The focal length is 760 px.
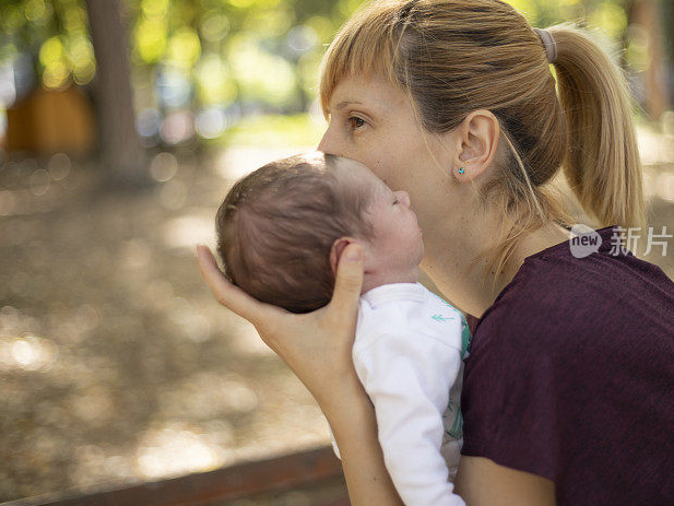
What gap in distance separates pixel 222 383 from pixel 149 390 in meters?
0.55

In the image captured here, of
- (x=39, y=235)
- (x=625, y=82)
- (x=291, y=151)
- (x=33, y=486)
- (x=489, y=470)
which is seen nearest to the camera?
(x=489, y=470)

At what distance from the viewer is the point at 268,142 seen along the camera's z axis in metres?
25.5

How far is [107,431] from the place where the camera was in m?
5.20

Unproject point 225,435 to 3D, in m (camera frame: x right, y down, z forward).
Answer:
(-0.74, 1.22, 5.17)

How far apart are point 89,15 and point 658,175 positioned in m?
9.96

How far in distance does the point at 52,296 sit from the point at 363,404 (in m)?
7.06

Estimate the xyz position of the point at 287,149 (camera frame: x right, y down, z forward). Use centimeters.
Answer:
(-142, -301, 2215)

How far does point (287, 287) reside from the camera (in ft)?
6.00

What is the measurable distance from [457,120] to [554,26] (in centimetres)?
56

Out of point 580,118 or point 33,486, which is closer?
point 580,118

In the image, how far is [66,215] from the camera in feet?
39.4

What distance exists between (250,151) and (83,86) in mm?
5029

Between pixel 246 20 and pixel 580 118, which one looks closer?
pixel 580 118

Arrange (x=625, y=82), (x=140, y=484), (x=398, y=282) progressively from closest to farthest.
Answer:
(x=398, y=282) → (x=625, y=82) → (x=140, y=484)

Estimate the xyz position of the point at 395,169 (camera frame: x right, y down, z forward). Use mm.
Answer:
(151, -212, 1933)

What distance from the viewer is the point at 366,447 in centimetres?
167

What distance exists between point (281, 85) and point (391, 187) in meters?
55.1

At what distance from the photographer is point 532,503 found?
1.50 metres

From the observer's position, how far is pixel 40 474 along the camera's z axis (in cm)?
461

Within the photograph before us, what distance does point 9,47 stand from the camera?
1284 inches

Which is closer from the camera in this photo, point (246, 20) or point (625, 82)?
point (625, 82)

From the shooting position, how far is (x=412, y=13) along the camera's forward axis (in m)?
1.97
